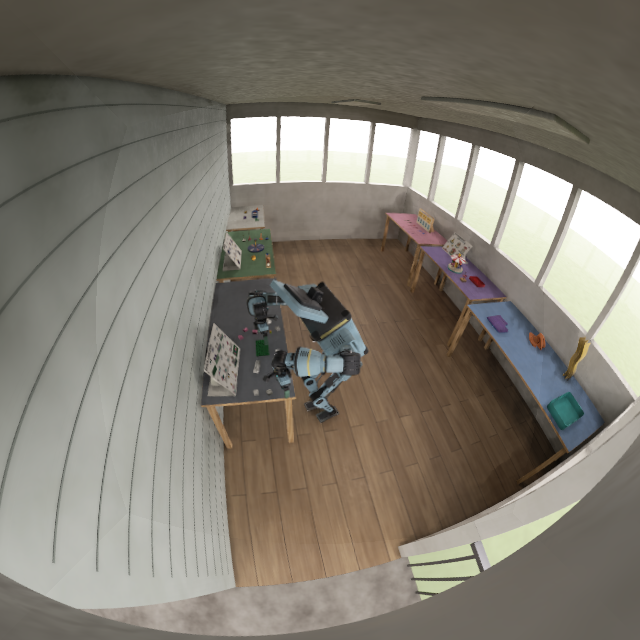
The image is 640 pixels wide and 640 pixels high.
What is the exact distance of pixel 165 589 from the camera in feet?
1.823

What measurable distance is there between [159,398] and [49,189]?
90.4 centimetres

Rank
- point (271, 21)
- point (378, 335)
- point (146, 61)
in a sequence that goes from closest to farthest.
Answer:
point (271, 21) → point (146, 61) → point (378, 335)

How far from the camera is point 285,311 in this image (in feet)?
11.692

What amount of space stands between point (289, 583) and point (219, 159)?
432.4 centimetres

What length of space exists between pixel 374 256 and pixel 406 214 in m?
0.955

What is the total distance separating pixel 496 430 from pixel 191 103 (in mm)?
3913

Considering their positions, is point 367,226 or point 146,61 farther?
point 367,226

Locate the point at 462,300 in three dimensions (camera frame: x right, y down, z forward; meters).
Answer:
(2.041, -0.279, 3.732)

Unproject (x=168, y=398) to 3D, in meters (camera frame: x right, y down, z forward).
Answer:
(-0.691, 0.358, 1.141)

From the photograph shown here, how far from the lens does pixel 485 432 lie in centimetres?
234.1

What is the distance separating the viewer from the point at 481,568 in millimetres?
749

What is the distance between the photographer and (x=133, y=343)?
862 millimetres

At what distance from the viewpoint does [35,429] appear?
0.323 metres

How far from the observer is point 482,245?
3.169 m

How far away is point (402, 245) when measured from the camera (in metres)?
5.291

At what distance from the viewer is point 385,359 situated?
3.044 meters

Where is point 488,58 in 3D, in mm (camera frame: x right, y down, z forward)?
(368, -571, 354)

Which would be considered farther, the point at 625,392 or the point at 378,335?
the point at 378,335

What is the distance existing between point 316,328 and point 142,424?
101.2 centimetres

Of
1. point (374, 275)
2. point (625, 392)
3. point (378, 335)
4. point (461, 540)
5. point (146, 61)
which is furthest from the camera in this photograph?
point (374, 275)

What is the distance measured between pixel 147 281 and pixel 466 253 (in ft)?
11.434

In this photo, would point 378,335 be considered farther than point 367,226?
No
